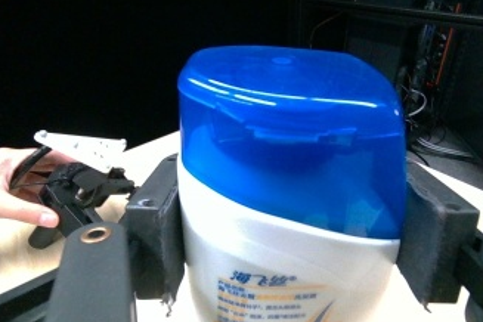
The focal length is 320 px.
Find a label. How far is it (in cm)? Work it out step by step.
Pixel: (262, 300)
Opposite edges: (217, 298), (328, 298)
Apparent size = 328 − 217 = 111 px
Physical size ≈ 2.6 cm
Depth = focal length × physical size ÷ apparent size = 320 × 2.6 ÷ 111 = 7.5 cm
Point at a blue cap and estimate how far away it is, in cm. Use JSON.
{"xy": [291, 123], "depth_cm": 6.0}
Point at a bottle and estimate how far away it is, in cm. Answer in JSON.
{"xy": [291, 161], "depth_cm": 6.2}
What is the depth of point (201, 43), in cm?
107.8
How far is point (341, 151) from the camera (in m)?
0.062
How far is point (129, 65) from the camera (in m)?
0.937
